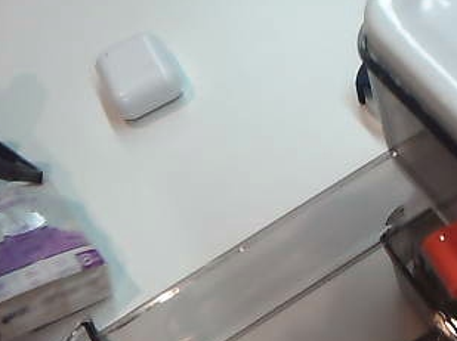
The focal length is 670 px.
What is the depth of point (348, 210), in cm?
32.9
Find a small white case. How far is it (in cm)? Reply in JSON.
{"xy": [141, 73], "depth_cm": 38.8}
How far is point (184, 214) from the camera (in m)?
0.352
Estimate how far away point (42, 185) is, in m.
0.385
